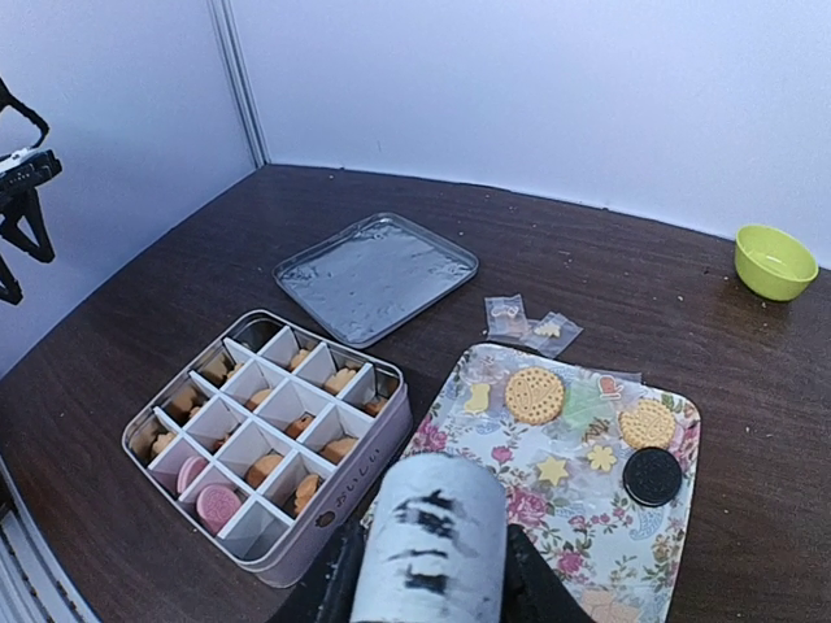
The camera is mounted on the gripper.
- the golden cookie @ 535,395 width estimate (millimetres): 47
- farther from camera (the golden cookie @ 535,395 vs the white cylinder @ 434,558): golden cookie
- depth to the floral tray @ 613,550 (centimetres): 24.9
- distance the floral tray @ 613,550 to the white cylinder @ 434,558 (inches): 9.9
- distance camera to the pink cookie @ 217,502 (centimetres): 26.9
